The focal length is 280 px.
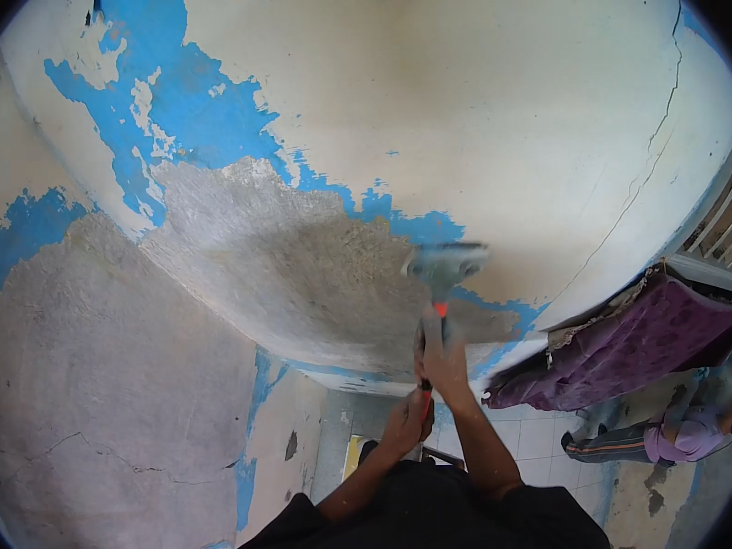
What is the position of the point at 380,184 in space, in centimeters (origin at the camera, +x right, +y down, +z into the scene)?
(1.4, -8.4, 25.3)

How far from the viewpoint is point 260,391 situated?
3.160 feet

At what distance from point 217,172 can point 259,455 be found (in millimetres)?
1105

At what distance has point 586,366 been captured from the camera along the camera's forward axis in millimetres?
540

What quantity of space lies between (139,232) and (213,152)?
304mm

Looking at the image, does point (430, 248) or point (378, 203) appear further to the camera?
point (430, 248)

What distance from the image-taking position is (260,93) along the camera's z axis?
0.577ft

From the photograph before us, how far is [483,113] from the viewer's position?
0.170 m

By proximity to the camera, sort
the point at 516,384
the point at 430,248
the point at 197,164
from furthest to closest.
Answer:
the point at 516,384, the point at 430,248, the point at 197,164

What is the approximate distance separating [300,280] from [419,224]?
0.237m

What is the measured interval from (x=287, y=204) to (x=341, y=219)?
0.203 feet

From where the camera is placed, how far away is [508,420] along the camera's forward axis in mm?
1620

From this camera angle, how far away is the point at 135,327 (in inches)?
16.71

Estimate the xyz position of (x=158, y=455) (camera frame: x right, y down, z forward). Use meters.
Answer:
(-0.489, 0.426, 0.425)

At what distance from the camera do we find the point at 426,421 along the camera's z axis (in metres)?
0.393

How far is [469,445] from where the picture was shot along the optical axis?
0.337 meters

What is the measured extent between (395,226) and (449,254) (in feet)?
0.228

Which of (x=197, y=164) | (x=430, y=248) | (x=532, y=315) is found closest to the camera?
(x=197, y=164)

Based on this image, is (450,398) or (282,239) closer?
(450,398)

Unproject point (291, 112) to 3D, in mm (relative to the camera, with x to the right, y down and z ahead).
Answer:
(-58, -130, 192)

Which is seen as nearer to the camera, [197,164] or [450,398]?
[197,164]

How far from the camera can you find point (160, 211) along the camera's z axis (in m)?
0.328

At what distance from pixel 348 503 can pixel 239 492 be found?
70.3cm
